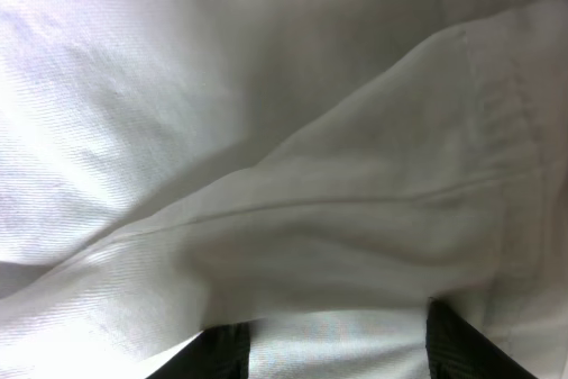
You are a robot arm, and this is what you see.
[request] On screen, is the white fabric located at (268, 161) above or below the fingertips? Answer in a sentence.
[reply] The white fabric located at (268, 161) appears above the fingertips in the frame.
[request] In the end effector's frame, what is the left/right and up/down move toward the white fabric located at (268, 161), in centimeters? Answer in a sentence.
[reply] The in-plane displacement from the gripper axis to the white fabric located at (268, 161) amounts to 1.5 cm left and 4.5 cm up.
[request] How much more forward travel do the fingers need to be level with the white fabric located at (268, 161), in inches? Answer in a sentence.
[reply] The forward distance from the fingertips along the gripper's pointing direction to the white fabric located at (268, 161) is 0.2 in.
